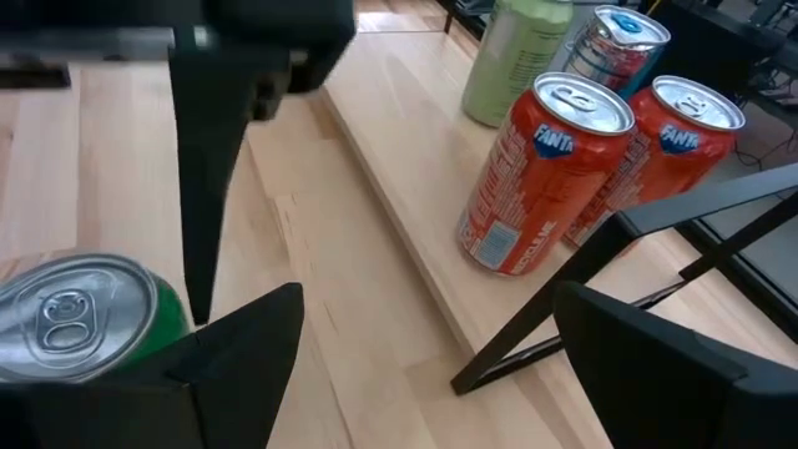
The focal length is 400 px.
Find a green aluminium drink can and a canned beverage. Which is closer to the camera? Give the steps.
Green aluminium drink can: pixel (92, 313), depth: about 13.9 cm
Canned beverage: pixel (621, 39), depth: about 26.4 cm
Comparison: 13.9 < 26.4
Answer: green aluminium drink can
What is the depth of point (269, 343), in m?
0.084
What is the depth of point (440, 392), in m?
0.268
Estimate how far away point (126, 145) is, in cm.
35.9
